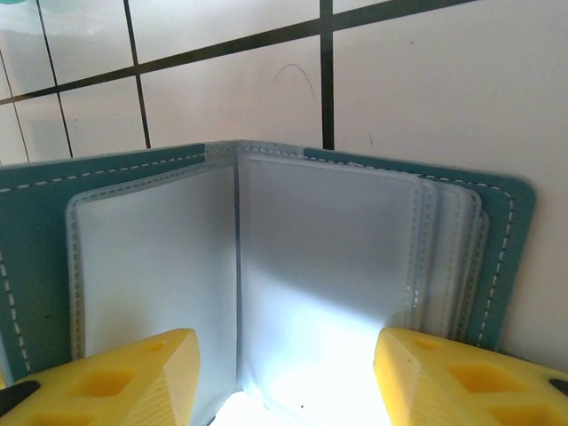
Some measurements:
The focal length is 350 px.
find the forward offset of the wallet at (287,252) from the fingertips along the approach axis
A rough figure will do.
1 inch
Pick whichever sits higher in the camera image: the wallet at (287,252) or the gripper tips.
the wallet at (287,252)
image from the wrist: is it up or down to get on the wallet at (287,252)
up
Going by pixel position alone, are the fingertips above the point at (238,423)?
yes
